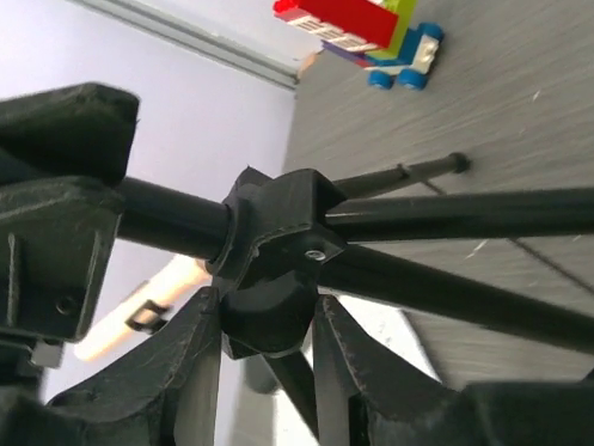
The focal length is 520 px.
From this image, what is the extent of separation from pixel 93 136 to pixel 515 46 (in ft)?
1.307

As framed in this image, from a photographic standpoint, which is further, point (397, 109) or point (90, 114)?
point (397, 109)

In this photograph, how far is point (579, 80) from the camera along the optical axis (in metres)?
0.367

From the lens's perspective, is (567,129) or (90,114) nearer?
(90,114)

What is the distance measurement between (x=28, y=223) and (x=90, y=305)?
0.041 m

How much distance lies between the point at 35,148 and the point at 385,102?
19.64 inches

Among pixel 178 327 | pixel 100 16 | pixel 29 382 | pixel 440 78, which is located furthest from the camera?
pixel 100 16

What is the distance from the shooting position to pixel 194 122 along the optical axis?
2.705 feet

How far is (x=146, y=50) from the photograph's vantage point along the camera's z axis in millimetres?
801

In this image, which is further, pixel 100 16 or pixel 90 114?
pixel 100 16

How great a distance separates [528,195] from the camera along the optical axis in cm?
15.1

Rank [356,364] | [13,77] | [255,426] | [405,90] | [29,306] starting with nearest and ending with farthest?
1. [356,364]
2. [29,306]
3. [405,90]
4. [255,426]
5. [13,77]

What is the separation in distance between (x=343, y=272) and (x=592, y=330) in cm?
13.4

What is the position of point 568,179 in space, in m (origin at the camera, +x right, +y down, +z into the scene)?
(0.182, -0.029, 0.353)

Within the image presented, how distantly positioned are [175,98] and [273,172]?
19.9 cm

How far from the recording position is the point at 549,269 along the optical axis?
34.7cm

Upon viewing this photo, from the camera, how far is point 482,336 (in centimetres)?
38.1

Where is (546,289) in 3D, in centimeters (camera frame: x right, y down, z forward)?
(16.4, 4.4, 34.4)

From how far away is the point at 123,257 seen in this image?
752mm

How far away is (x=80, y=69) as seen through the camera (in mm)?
754

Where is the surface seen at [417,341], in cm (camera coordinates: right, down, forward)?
(10.1, 10.0, 43.4)

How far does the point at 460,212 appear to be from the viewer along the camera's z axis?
5.93 inches

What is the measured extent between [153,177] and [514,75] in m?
0.537
